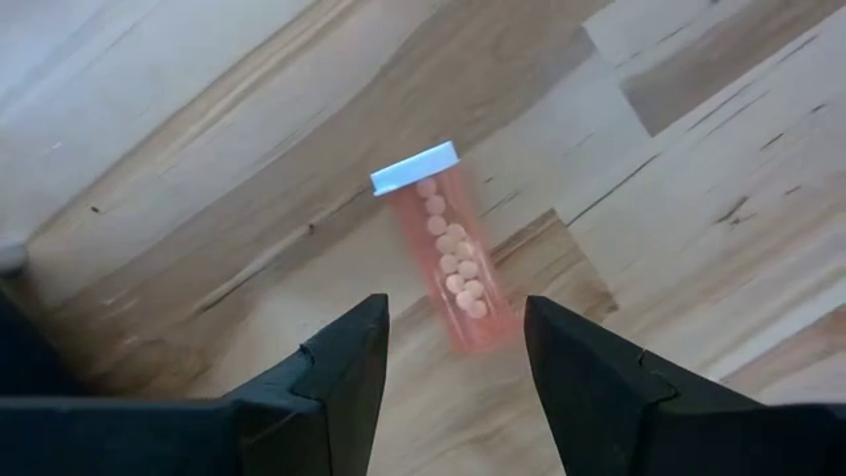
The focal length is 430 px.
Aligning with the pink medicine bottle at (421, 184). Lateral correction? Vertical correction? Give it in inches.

0.5 inches left, 1.0 inches up.

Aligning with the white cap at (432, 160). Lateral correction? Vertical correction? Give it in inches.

0.3 inches left, 1.3 inches up.

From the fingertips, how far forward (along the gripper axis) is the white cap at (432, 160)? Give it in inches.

1.7 inches.

